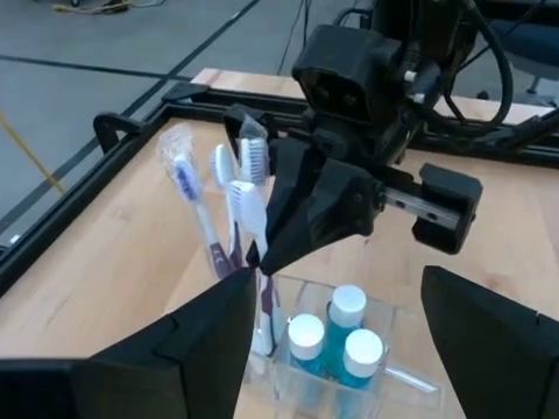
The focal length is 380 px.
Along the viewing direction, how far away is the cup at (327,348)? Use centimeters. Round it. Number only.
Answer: 25
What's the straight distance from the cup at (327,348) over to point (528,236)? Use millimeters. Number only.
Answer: 288
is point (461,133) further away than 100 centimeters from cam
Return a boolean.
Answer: False
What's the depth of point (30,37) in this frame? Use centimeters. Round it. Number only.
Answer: 319
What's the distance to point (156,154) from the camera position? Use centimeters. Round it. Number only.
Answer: 53
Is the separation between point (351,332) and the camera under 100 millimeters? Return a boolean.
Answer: False
